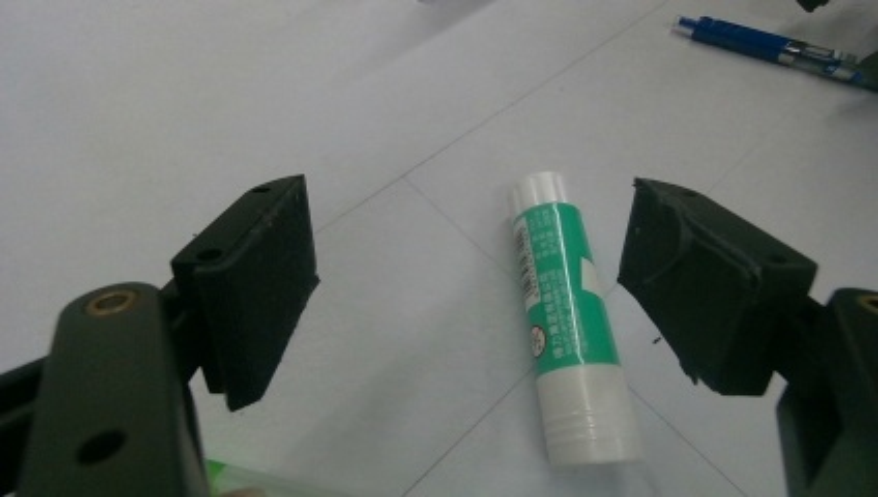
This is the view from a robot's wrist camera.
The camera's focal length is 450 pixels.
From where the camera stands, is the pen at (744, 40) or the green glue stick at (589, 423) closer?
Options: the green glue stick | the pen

the green glue stick

